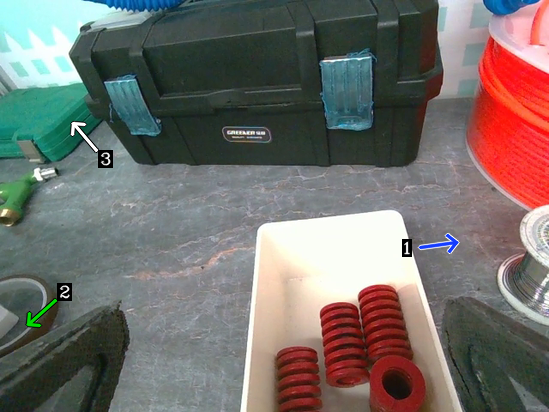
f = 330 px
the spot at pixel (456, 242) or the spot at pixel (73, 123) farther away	The spot at pixel (73, 123)
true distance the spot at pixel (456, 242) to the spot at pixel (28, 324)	42.3cm
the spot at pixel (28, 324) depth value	33.1cm
